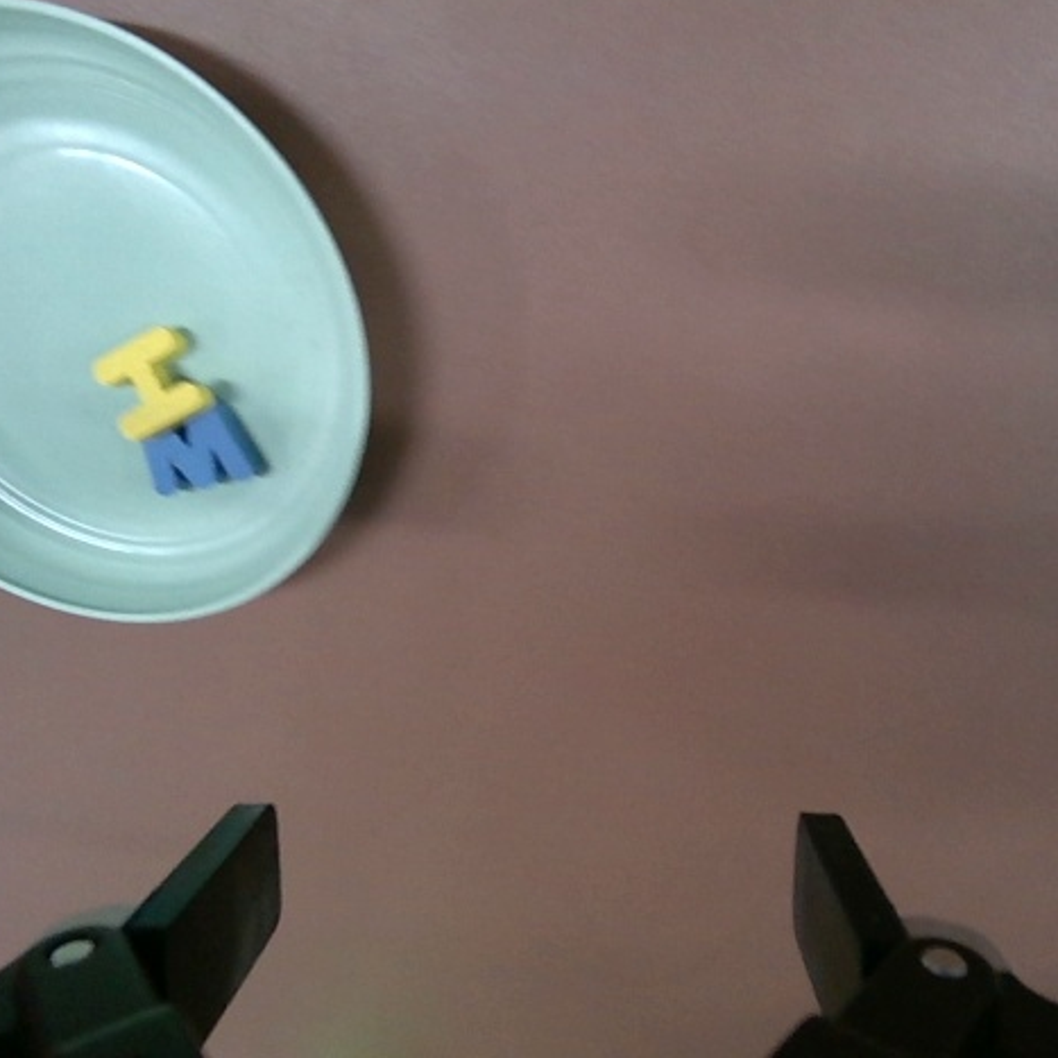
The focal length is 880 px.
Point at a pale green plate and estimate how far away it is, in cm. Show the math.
Position in the image: (71, 195)
Endpoints: (115, 28), (115, 617)
Span in pixels = 617 - 28 = 589 px
Actual span ≈ 19.3 cm
Distance from the camera = focal length * actual span / span in pixels = 880 * 19.3 / 589 = 28.8 cm
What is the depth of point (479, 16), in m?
0.254
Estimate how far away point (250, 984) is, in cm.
44.3
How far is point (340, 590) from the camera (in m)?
0.340
